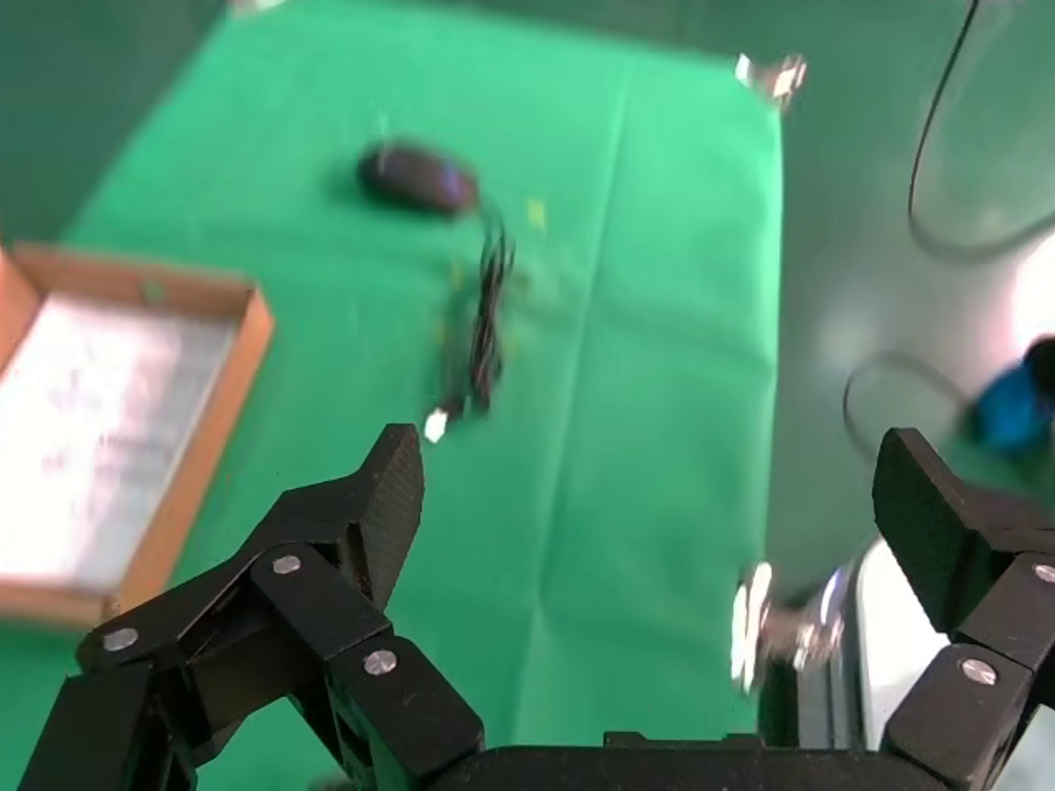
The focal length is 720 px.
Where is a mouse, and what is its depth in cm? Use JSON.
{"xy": [411, 177], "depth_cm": 58.4}
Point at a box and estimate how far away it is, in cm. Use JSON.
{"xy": [71, 345], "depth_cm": 50.4}
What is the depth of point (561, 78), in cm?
70.6
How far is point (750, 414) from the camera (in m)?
0.543
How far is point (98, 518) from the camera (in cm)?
44.9
